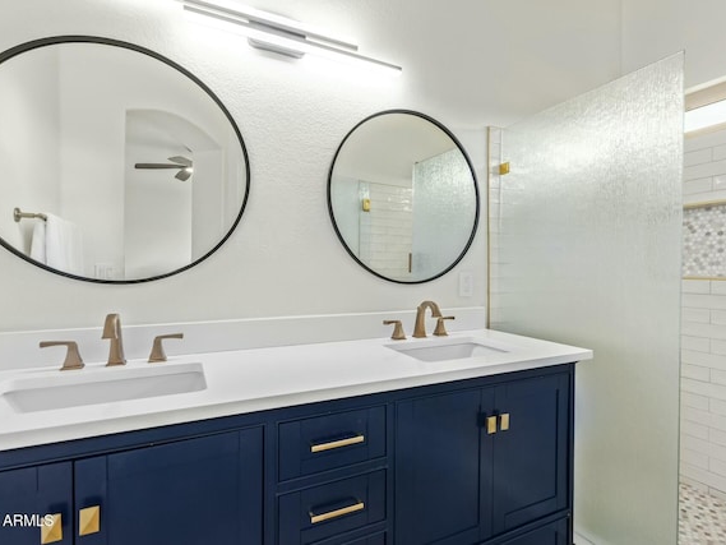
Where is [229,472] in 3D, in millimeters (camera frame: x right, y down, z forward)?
(-317, 476, 938)

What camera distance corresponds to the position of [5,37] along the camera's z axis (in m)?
1.22

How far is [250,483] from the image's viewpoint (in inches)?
37.7

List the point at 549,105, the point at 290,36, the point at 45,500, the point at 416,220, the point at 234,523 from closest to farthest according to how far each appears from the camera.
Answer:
the point at 45,500 → the point at 234,523 → the point at 290,36 → the point at 416,220 → the point at 549,105

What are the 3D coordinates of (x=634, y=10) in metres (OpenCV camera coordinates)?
(1.60, -1.54, 2.27)

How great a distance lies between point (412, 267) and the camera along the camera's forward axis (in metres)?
1.84

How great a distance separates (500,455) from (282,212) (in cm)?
119

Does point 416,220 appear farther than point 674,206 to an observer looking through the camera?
Yes

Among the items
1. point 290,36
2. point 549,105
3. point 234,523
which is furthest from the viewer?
point 549,105

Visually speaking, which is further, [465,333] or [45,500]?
[465,333]

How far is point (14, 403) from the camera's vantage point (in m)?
1.09

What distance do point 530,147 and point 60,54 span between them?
188 cm

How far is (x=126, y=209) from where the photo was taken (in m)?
1.35

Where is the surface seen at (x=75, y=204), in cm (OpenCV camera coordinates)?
(-92, -22, 128)

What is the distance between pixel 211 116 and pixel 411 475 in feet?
4.58

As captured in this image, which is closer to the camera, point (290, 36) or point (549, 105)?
point (290, 36)

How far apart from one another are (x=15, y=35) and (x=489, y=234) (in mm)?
1975

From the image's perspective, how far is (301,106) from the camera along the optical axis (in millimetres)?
1602

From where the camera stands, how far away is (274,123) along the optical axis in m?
1.56

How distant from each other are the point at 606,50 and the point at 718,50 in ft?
1.97

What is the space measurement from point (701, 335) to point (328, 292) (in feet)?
6.54

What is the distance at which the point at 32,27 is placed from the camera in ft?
4.09

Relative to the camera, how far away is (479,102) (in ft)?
6.57
